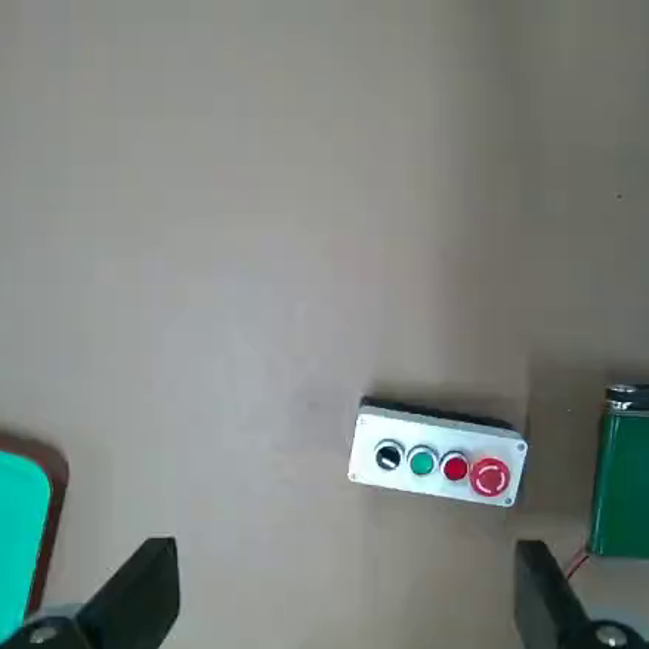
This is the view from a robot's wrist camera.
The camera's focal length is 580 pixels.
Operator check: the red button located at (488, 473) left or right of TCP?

Right

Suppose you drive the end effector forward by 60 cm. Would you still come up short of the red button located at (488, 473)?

No

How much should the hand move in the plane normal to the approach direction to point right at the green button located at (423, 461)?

4.3 cm right, 9.5 cm down

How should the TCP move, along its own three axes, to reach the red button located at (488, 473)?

10.5 cm right, 10.5 cm down, 38.6 cm forward

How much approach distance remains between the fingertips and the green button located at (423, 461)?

39.2 cm

